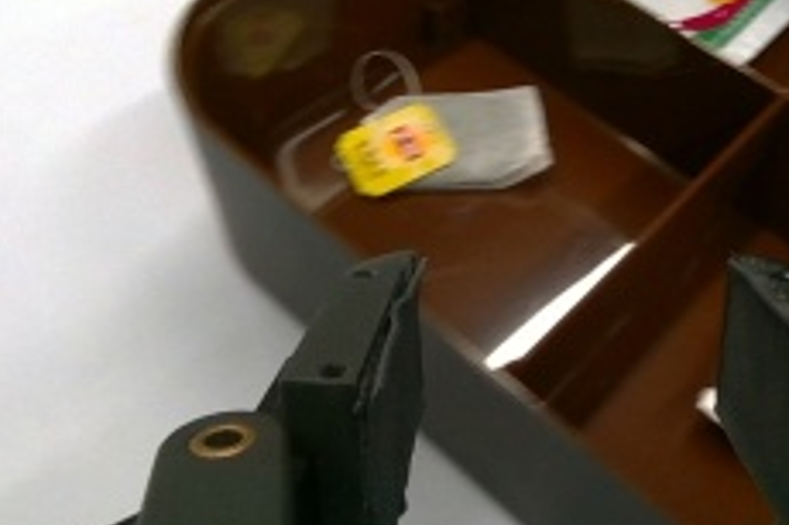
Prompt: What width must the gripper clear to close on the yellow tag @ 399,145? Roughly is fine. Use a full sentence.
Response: The yellow tag @ 399,145 measures 3cm across.

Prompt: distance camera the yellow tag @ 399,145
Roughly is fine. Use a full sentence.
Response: The distance between the lens and the yellow tag @ 399,145 is 23cm.

